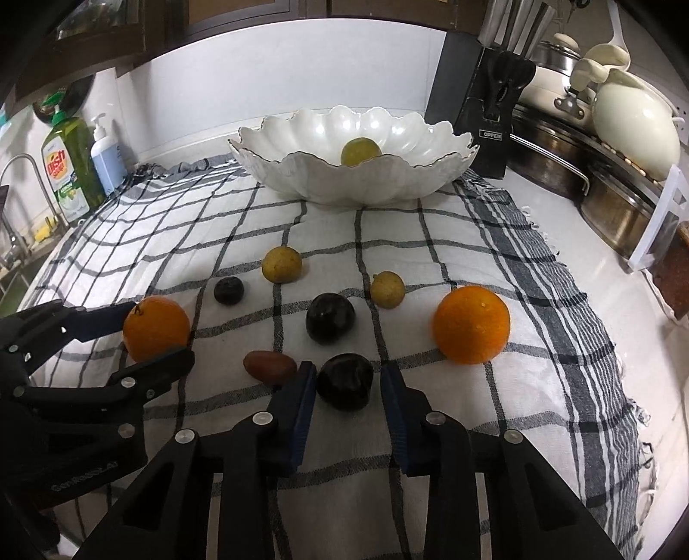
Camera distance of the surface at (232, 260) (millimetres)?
197 millimetres
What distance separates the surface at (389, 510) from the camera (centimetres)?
8.7 centimetres
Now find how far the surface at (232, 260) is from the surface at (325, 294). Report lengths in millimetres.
99 millimetres
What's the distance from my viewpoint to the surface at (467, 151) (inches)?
9.1 inches
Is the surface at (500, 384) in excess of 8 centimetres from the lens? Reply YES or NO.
YES
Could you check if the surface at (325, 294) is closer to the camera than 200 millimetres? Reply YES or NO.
YES
